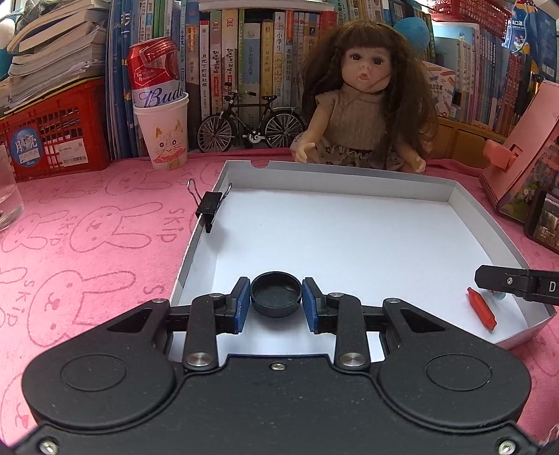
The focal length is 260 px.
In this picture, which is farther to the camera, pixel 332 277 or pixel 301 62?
pixel 301 62

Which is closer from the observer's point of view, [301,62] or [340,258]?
[340,258]

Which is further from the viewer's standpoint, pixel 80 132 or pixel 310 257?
pixel 80 132

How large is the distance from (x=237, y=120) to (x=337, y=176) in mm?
192

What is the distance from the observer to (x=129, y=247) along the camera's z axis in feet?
0.690

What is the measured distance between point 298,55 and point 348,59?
0.368ft

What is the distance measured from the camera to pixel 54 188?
29.6cm

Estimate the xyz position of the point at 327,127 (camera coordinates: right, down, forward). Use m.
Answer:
(0.068, -0.127, 0.337)

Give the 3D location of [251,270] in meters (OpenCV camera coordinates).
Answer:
(-0.020, 0.039, 0.198)

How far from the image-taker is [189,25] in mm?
297

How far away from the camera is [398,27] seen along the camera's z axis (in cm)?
31.9

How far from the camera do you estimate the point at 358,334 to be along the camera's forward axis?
0.235ft

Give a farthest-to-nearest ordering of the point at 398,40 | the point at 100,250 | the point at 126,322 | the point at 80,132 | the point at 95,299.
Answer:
the point at 80,132 → the point at 398,40 → the point at 100,250 → the point at 95,299 → the point at 126,322

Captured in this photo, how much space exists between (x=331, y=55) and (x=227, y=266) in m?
0.284

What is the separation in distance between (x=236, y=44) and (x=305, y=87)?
13.5 cm

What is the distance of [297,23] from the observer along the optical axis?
32.1 cm

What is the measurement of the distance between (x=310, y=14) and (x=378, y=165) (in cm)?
26.2

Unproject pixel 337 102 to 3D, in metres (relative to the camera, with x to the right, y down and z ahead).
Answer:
(0.079, -0.156, 0.314)

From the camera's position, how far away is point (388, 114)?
30.3cm

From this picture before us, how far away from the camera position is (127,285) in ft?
0.578

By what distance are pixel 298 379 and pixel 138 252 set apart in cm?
20.1

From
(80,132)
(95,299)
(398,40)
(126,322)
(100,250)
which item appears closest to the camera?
(126,322)

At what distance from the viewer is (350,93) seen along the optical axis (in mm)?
305
